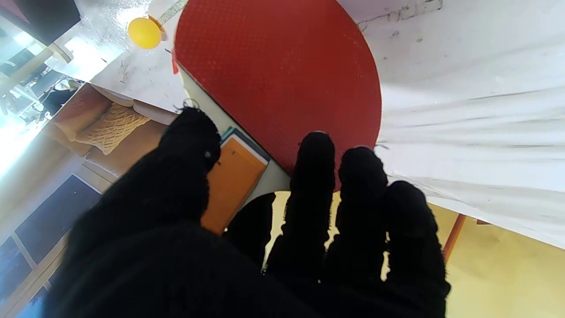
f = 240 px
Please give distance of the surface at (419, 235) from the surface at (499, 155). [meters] 0.227 meters
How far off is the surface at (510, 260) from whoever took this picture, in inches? 14.4 inches
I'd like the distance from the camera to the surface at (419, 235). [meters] 0.098 meters
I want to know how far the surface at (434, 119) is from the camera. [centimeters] 24.8 centimeters
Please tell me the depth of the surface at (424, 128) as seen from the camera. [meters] 0.264 meters
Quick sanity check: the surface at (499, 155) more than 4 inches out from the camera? yes
